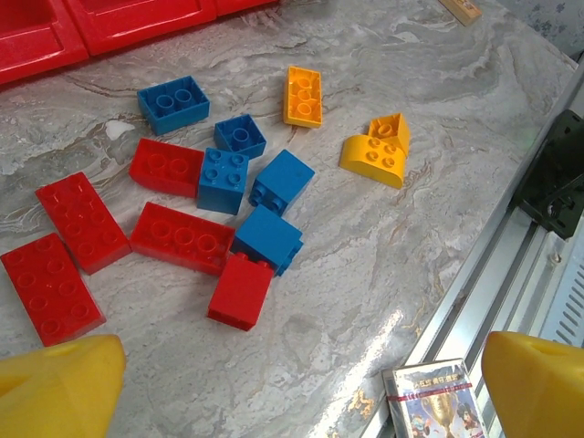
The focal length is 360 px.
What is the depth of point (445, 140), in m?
0.39
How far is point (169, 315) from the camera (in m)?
0.24
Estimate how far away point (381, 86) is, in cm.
39.7
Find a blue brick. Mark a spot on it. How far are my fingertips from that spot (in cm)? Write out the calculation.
Where the fingertips would meet: at (301, 354), depth ≈ 9.3 cm
Blue brick: at (175, 104), depth ≈ 29.3 cm
Forward = object depth − fingertip depth = 29.3 − 9.3 = 20.0 cm
Right of the fingertips ≈ -10.1 cm
Down from the fingertips ≈ -13.0 cm
Straight-line distance = √(forward² + right² + down²) = √(20.0² + (-10.1)² + (-13.0)²) = 25.9 cm
